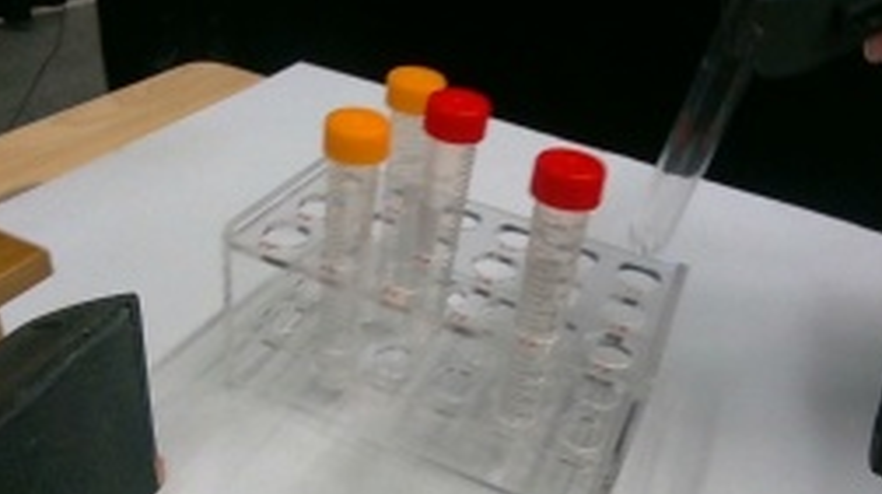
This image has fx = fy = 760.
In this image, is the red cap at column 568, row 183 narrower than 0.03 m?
Yes.

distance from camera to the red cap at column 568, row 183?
0.21 m or so.

